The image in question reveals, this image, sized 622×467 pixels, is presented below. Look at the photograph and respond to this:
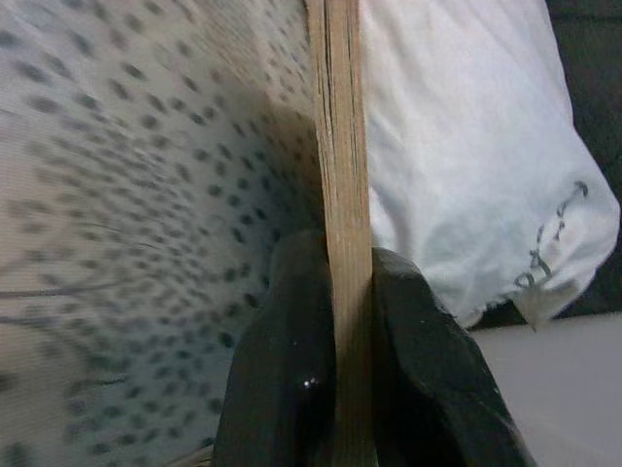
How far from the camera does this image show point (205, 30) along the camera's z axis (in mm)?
160

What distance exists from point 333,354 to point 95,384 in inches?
2.56

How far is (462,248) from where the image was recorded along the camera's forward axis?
232mm

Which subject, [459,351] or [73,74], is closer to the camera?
[459,351]

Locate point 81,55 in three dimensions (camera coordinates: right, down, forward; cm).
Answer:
(-6.7, -5.0, 11.2)

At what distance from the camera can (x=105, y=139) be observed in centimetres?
11.2

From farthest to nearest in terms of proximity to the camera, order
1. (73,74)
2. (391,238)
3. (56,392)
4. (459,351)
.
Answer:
(391,238) → (73,74) → (56,392) → (459,351)

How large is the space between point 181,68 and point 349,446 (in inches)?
5.16

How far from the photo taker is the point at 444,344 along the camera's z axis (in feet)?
0.203

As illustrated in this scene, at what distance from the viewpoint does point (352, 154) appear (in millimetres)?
78

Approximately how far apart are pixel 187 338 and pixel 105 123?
0.066m

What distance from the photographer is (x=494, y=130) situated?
231 millimetres

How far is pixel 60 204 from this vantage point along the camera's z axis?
0.318 feet

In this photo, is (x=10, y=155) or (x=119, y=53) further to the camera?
(x=119, y=53)

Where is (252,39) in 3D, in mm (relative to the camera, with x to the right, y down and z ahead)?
(-31, -94, 193)

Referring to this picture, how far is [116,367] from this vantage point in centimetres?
9.8

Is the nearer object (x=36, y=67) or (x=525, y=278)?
(x=36, y=67)

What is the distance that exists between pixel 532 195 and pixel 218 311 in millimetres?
195

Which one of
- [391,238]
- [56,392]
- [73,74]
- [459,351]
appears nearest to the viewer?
[459,351]

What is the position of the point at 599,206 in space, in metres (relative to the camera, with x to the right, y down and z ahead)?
(0.186, -0.016, 0.260)

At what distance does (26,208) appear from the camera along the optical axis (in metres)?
0.090

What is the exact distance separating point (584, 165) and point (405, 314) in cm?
24.1

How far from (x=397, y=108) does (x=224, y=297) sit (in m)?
0.178
